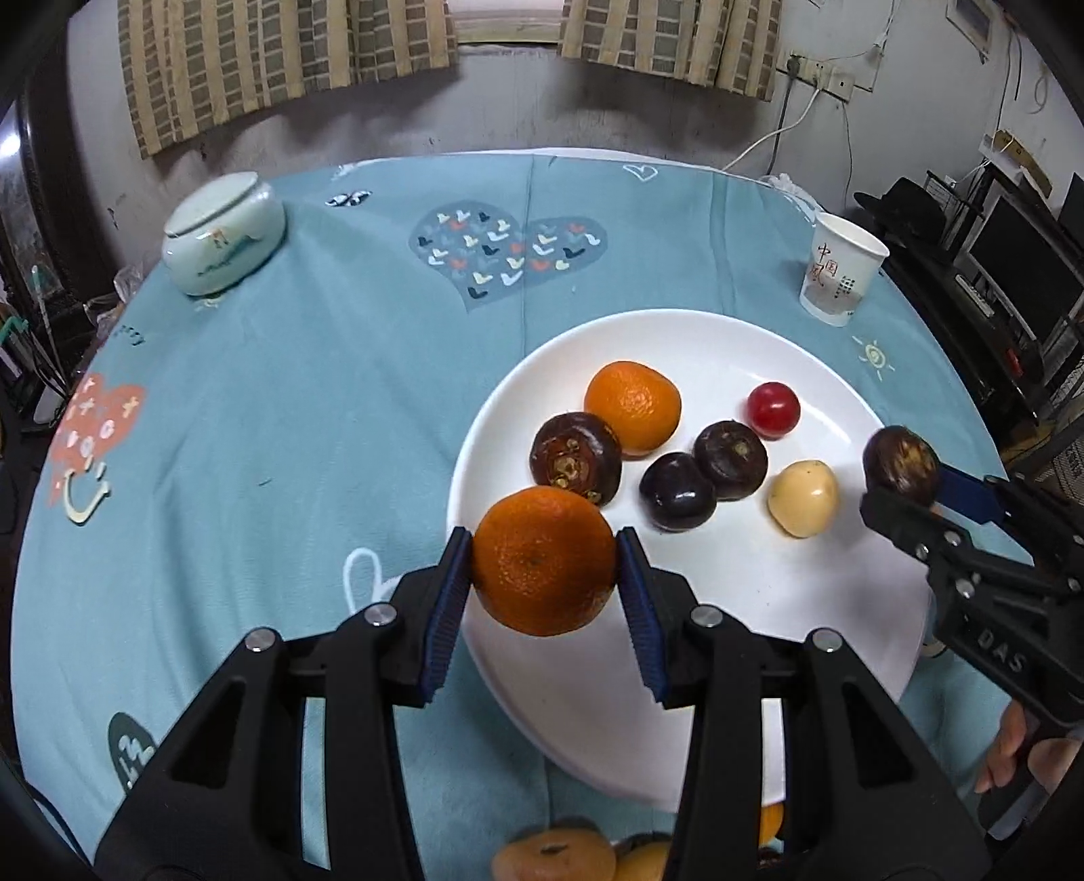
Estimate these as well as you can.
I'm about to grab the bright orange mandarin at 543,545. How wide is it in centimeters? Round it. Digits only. 4
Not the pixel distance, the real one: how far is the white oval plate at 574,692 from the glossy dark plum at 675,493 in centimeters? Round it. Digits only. 9
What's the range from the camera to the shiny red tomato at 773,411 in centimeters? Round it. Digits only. 20
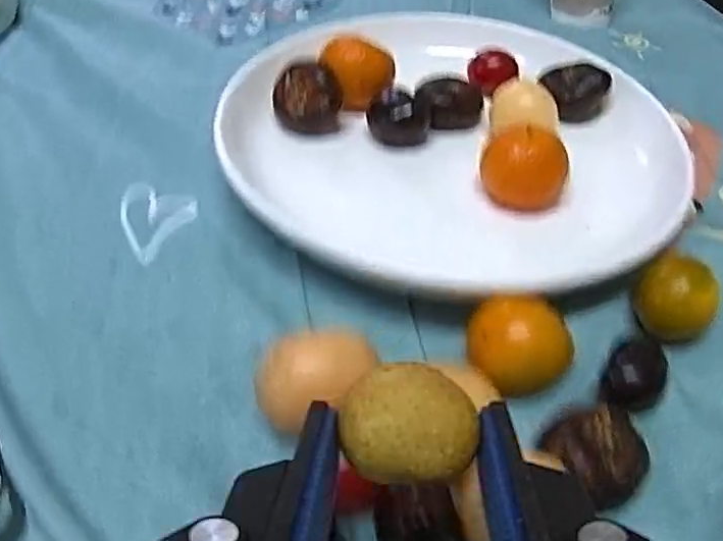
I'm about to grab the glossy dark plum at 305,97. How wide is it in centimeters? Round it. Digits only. 4
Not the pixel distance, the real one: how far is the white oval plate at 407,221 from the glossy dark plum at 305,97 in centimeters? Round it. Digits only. 9
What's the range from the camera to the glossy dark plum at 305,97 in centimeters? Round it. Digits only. 33
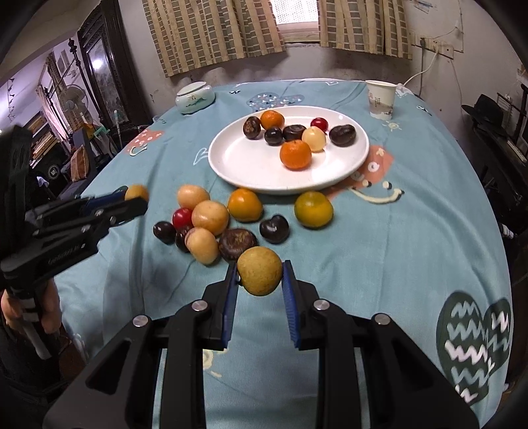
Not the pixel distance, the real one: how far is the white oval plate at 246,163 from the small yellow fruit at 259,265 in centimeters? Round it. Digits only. 24
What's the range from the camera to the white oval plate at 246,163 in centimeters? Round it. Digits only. 32
